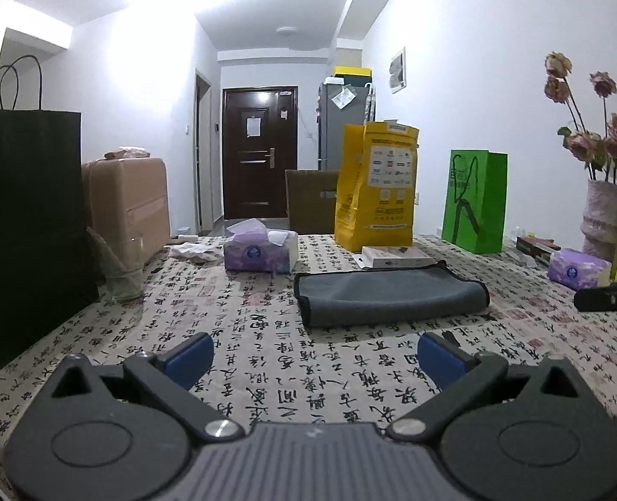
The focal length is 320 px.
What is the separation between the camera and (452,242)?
84.5 centimetres

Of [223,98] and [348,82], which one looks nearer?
[348,82]

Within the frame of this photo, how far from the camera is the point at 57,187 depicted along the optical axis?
362 millimetres

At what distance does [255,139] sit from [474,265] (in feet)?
14.528

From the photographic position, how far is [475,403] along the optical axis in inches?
2.63

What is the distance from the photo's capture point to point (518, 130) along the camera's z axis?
39.86 inches

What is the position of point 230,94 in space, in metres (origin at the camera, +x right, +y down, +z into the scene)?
(-1.209, -2.409, 4.425)

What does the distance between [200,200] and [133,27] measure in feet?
7.947

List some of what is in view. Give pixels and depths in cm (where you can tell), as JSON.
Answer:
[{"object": "green paper bag", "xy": [475, 200], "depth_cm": 74.4}, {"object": "flat white box", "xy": [398, 257], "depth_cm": 64.2}, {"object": "tall yellow paper bag", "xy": [376, 190], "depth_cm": 70.3}, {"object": "purple tissue pack", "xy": [260, 252], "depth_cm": 60.1}, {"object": "black paper bag", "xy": [25, 228]}]

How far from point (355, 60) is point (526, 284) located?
379.3 cm

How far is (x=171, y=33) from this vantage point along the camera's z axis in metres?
2.399

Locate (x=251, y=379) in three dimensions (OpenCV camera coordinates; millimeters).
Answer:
(-59, 133, 310)

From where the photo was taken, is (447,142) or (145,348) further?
(447,142)

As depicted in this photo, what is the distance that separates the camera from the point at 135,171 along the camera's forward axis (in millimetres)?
555

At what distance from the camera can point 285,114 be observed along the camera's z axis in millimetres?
4515

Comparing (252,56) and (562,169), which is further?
(252,56)

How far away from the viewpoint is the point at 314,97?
4448 millimetres

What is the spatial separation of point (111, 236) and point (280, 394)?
1.377ft
